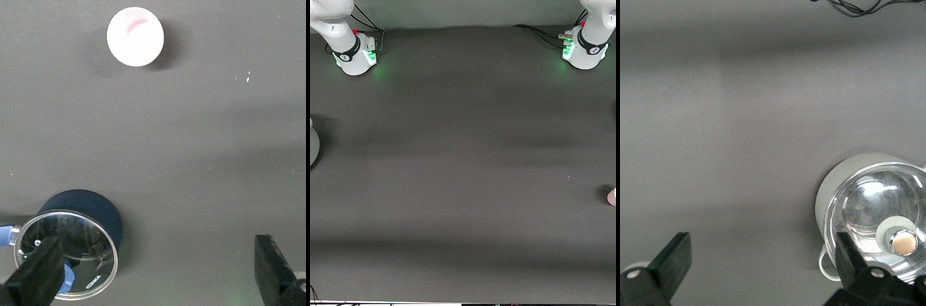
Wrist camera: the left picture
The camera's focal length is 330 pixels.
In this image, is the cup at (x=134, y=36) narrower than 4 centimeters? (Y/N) N
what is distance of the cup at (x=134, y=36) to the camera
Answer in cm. 48.9 centimeters
